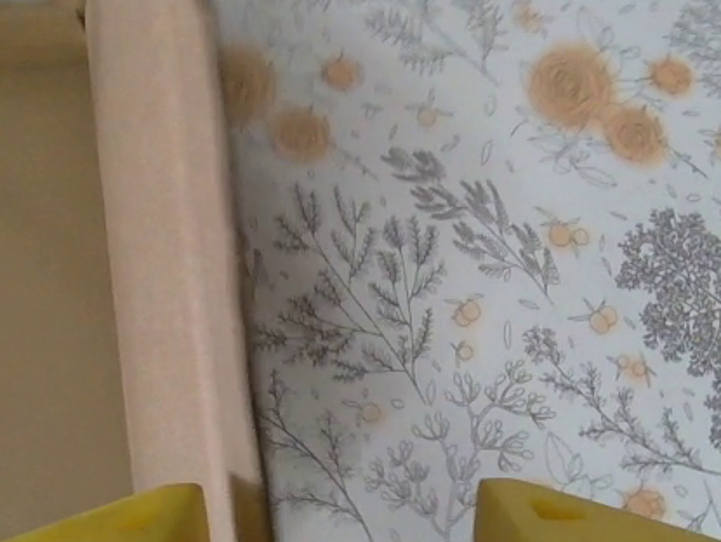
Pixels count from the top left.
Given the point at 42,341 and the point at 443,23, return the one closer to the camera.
The point at 42,341
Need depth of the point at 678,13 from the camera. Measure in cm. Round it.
36 cm
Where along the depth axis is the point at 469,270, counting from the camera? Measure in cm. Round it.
34 cm
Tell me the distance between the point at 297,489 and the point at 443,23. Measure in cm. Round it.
24 cm
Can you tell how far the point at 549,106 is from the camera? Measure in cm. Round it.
35 cm
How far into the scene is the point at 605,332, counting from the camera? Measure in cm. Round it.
34 cm
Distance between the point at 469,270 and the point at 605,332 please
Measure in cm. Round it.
8 cm
